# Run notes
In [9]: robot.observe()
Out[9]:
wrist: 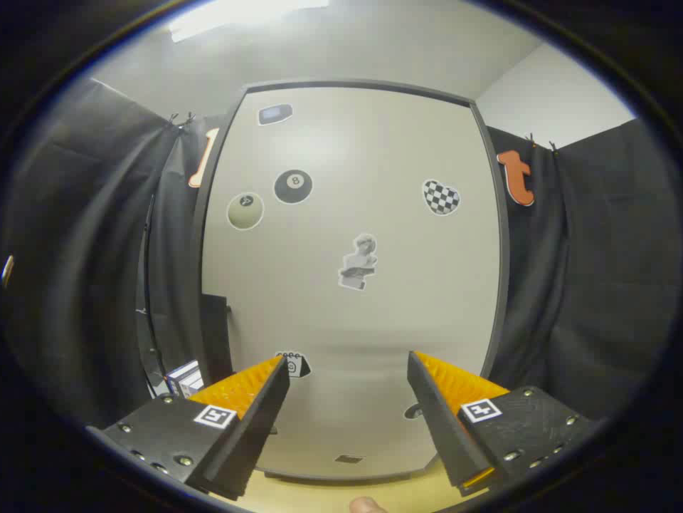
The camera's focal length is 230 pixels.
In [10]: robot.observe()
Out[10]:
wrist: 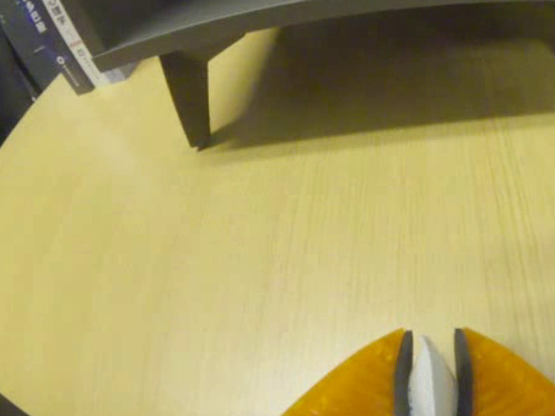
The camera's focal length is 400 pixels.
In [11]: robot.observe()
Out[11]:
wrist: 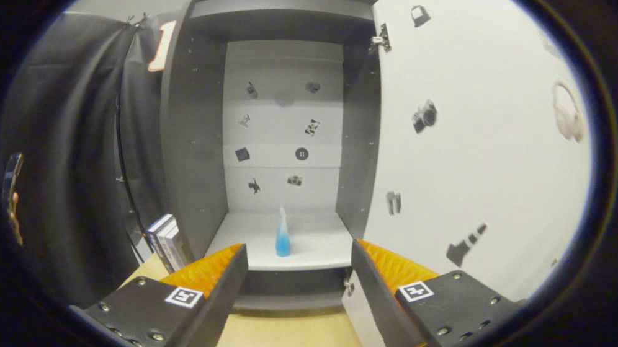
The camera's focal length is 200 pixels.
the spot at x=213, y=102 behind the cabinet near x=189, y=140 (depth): 10.9 centimetres
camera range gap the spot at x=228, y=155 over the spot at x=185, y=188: 24.3 centimetres
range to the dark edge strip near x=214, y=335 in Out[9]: 19.5 centimetres
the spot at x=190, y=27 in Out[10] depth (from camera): 20.6 centimetres
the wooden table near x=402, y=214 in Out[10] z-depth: 22.8 centimetres
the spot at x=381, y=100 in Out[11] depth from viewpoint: 30.8 centimetres
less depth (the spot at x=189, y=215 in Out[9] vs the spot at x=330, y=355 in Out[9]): the spot at x=330, y=355 in Out[9]
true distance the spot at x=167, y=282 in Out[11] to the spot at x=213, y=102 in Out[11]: 48.2 centimetres
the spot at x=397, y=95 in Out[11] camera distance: 25.2 centimetres
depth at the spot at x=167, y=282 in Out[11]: 7.4 centimetres
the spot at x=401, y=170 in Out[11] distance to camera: 25.7 centimetres
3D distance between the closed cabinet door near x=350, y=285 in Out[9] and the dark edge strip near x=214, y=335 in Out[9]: 15.1 centimetres
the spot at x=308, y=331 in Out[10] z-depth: 21.2 centimetres
